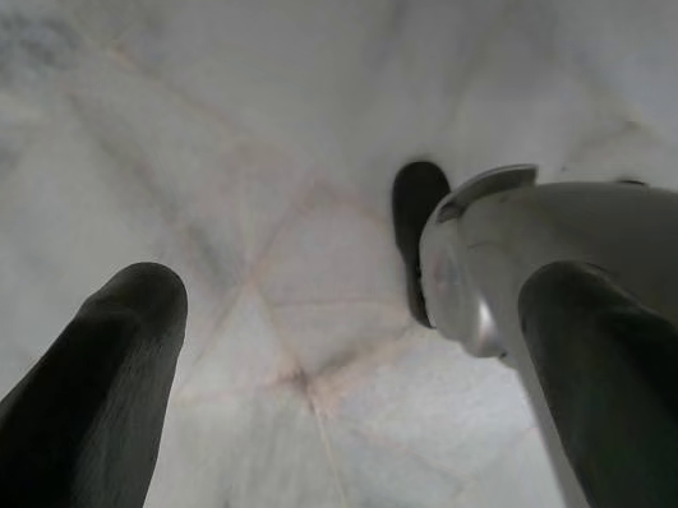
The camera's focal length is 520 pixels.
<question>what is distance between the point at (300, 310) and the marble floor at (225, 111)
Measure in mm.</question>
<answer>241 mm</answer>
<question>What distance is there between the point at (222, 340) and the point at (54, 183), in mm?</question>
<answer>265 mm</answer>
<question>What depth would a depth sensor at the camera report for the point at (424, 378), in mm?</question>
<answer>617 mm</answer>
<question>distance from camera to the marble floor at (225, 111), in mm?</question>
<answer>570 mm</answer>
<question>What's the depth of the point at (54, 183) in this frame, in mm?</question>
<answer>579 mm</answer>
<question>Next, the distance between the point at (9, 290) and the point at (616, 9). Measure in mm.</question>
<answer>758 mm</answer>
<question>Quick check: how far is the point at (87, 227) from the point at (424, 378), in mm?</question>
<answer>433 mm</answer>
